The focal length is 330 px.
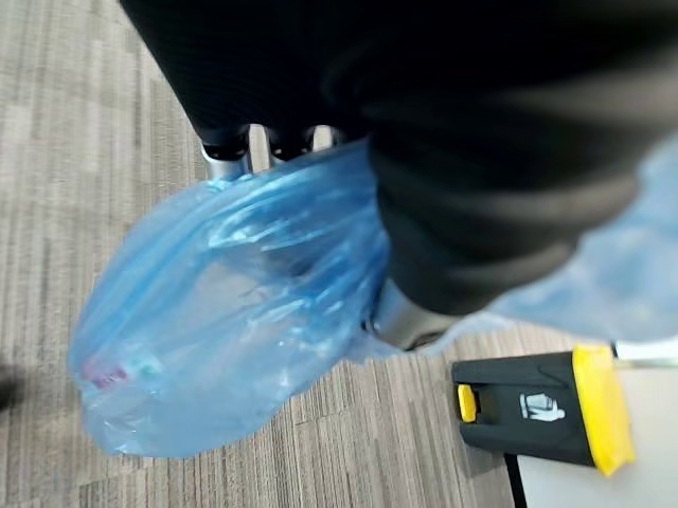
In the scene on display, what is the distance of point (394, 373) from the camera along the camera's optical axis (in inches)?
36.55

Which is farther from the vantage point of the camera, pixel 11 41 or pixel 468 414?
pixel 468 414

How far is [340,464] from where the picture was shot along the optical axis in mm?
762

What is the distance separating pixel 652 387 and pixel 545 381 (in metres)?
0.378

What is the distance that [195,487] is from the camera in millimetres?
559

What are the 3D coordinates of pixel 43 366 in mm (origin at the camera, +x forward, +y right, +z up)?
(460, -420, -131)

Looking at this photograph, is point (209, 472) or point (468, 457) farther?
point (468, 457)

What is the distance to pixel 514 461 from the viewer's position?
1.252 m

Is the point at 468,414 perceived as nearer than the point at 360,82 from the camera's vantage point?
No

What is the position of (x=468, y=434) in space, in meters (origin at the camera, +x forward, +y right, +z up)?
(1.078, 0.399, -0.525)

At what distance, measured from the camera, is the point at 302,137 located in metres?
0.106

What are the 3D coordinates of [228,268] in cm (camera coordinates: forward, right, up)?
(10.4, -3.7, 0.2)

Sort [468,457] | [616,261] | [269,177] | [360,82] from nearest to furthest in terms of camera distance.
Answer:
[360,82] < [269,177] < [616,261] < [468,457]

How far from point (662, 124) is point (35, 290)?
65.1 centimetres

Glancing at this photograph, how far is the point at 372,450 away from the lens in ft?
2.715

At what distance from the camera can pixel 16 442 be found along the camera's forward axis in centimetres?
42.4

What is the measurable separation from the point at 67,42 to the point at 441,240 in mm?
816

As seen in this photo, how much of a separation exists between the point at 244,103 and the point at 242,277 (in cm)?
5.1

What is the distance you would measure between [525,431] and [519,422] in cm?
2.8

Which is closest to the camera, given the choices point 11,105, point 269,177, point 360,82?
point 360,82

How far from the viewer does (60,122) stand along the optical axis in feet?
1.775

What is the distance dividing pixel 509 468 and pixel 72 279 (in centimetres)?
143.0

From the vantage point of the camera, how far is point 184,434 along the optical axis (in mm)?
116
